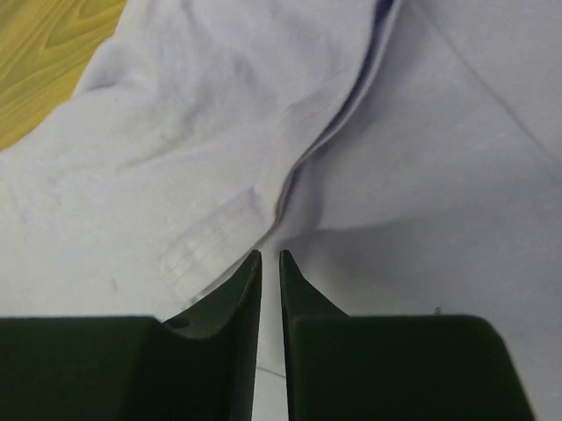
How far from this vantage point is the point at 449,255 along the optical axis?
0.138 metres

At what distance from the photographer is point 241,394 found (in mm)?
89

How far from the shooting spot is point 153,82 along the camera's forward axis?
0.595 ft

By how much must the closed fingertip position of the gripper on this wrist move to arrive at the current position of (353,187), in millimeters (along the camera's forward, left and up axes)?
(4, -37, 31)

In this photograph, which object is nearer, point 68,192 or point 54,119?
point 54,119

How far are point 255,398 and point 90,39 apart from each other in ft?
0.818

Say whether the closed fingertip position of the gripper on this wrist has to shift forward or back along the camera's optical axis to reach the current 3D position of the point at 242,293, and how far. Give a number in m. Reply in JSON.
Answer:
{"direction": "back", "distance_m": 0.052}

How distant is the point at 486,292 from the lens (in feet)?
0.440

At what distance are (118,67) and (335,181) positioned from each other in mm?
137

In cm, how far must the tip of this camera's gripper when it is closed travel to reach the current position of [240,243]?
4.4

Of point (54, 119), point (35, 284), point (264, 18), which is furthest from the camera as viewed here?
point (35, 284)

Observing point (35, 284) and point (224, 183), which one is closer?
point (224, 183)

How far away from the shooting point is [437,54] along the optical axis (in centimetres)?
12.8

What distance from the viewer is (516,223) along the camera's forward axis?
0.410 feet

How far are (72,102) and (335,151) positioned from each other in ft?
0.556

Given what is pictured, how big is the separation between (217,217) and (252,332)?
93mm

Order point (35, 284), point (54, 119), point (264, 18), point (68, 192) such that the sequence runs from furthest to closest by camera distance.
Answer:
point (35, 284), point (68, 192), point (54, 119), point (264, 18)

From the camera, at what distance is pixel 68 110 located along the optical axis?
0.216 meters

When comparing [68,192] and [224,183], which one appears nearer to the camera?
[224,183]

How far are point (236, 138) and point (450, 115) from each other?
10.1 cm

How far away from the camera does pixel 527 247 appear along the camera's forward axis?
0.125m

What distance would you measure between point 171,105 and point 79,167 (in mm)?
107

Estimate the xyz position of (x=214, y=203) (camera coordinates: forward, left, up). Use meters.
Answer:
(0.194, 0.039, 0.005)

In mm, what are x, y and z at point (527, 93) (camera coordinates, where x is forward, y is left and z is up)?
(117, -84, 41)

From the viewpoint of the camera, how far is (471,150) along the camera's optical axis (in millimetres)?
128

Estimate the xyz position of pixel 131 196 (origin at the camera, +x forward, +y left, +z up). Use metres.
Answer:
(0.229, 0.101, 0.011)

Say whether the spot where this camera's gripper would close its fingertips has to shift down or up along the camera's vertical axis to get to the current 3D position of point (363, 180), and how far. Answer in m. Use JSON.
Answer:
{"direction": "up", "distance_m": 0.034}
